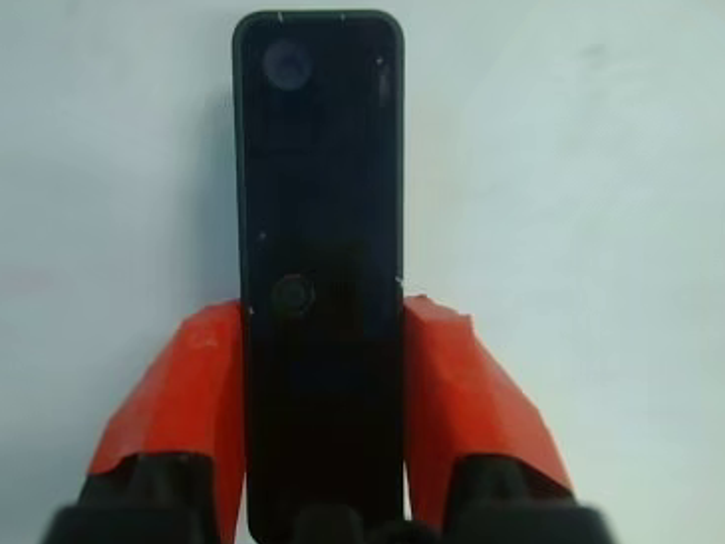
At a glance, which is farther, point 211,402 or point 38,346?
point 38,346

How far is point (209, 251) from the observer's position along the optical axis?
118 mm

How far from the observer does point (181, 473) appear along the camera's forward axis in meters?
0.068

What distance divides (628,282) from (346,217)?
0.060 m

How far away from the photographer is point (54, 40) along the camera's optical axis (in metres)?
0.116

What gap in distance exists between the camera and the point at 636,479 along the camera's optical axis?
12.4 cm

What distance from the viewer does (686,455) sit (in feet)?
0.409

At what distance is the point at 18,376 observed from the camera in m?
0.115

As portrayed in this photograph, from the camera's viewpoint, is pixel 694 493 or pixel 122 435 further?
pixel 694 493

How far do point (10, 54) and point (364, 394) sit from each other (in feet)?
0.305

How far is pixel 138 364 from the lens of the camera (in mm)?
117

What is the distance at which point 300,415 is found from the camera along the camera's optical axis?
10.9 cm

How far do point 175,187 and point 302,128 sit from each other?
1.18 inches

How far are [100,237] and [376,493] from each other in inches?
2.92

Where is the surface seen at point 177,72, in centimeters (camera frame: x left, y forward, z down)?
(3.5, 11.8, -3.8)

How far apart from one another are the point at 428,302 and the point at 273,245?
0.032 meters

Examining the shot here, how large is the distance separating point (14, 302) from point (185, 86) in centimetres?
5.5

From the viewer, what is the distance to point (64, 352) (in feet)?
0.379

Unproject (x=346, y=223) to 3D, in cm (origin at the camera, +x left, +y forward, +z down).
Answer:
(0.3, 10.7, -0.8)

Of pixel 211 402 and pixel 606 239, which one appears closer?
pixel 211 402

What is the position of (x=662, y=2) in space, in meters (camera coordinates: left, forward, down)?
(-0.056, 0.125, -0.050)
